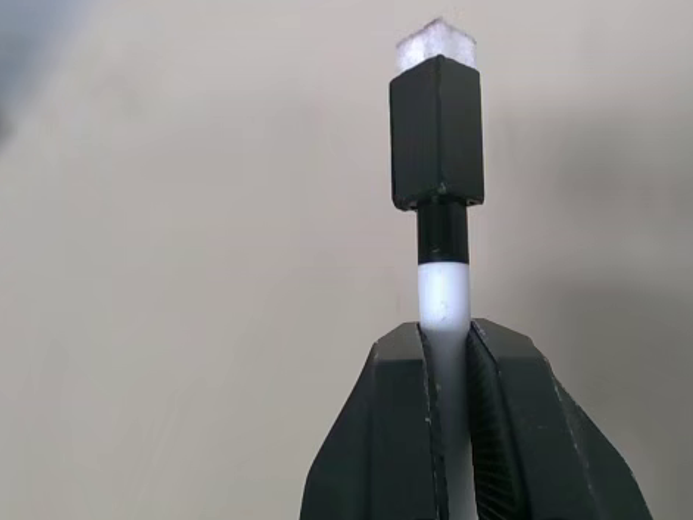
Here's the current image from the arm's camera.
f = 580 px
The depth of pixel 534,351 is 0.078 m.
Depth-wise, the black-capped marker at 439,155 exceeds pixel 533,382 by 0.021 m.
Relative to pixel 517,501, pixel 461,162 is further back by 0.035 m.
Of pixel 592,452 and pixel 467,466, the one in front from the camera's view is pixel 592,452.
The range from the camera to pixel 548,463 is 0.060 m.
